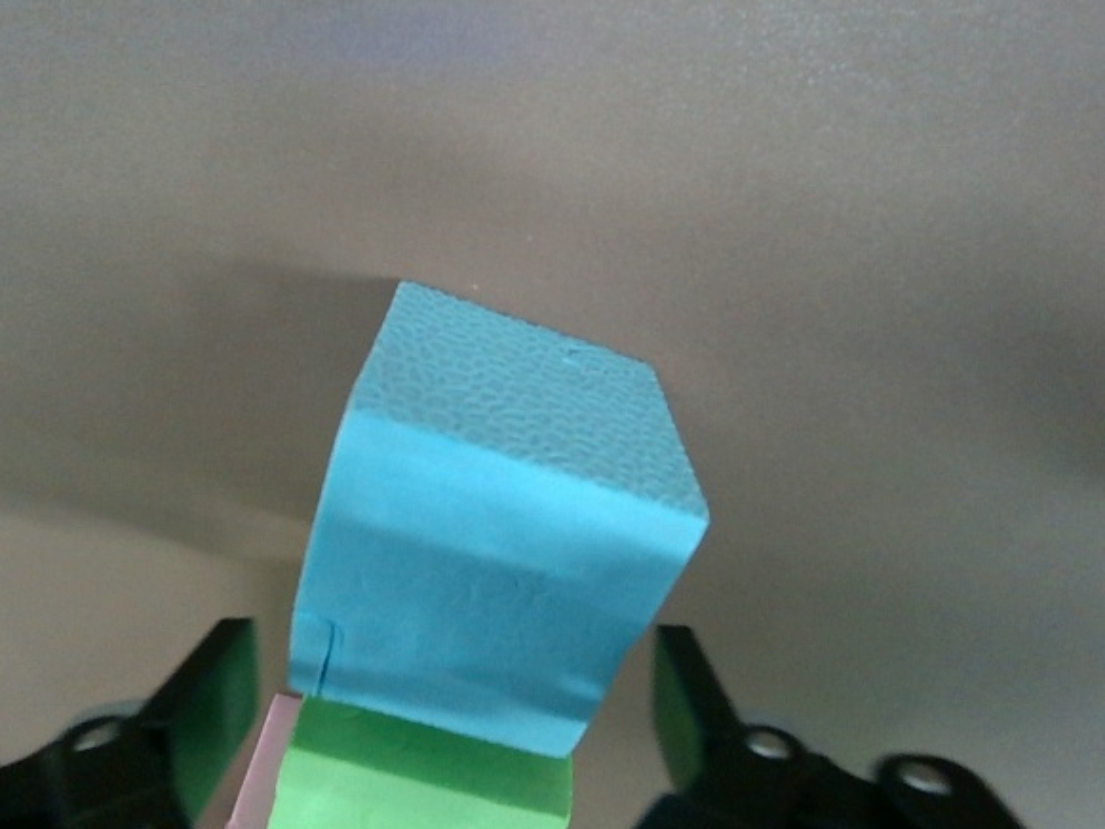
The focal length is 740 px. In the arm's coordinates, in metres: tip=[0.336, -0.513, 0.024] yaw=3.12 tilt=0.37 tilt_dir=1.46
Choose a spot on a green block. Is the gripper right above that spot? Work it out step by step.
Green block: at (432, 790)
Where the gripper would land: (456, 667)
Offset right in the picture ≈ -0.003 m
Offset up in the picture ≈ -0.003 m
Picture right, in the arm's axes = (cos(yaw), sin(yaw)) = (cos(3.12), sin(3.12)) = (-1.000, 0.022)
Picture up, in the arm's axes = (-sin(yaw), cos(yaw)) = (-0.022, -1.000)
Move = offset right × picture right + offset up × picture up = -0.003 × (-1.000, 0.022) + (-0.003) × (-0.022, -1.000) = (0.003, 0.003) m
New position = tip + move = (0.336, -0.513) + (0.003, 0.003) = (0.339, -0.510) m
Distance to move = √(0.003² + 0.003²) = 0.004 m
Lined up (within 0.02 m)? 0.004 < 0.02, so yes
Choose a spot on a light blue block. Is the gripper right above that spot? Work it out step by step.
Light blue block: at (497, 531)
Where the gripper would land: (456, 667)
Offset right in the picture ≈ 0.011 m
Offset up in the picture ≈ 0.059 m
Picture right, in the arm's axes = (cos(yaw), sin(yaw)) = (cos(3.12), sin(3.12)) = (-1.000, 0.022)
Picture up, in the arm's axes = (-sin(yaw), cos(yaw)) = (-0.022, -1.000)
Move = offset right × picture right + offset up × picture up = 0.011 × (-1.000, 0.022) + 0.059 × (-0.022, -1.000) = (-0.012, -0.059) m
New position = tip + move = (0.336, -0.513) + (-0.012, -0.059) = (0.324, -0.572) m
Distance to move = √((-0.012)² + (-0.059)²) = 0.060 m
Lined up (within 0.02 m)? 0.060 ≥ 0.02, so no
